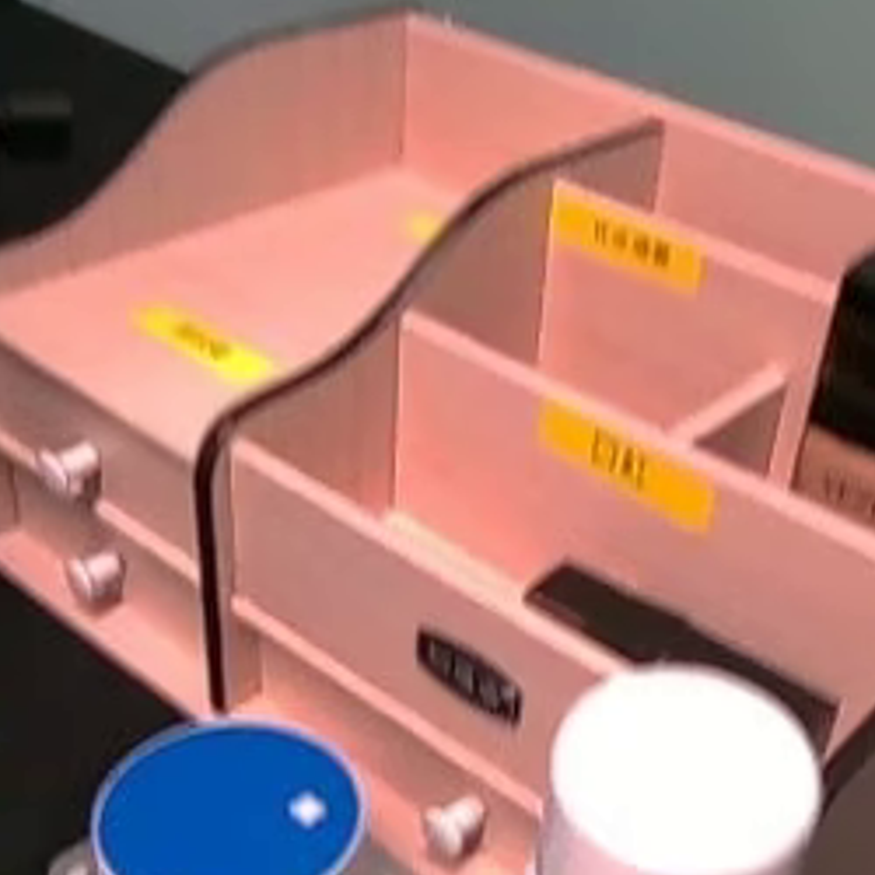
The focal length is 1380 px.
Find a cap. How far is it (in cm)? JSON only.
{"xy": [687, 782], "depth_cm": 17.3}
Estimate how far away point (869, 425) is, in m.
0.311
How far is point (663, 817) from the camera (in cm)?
16.8
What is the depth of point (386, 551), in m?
0.300
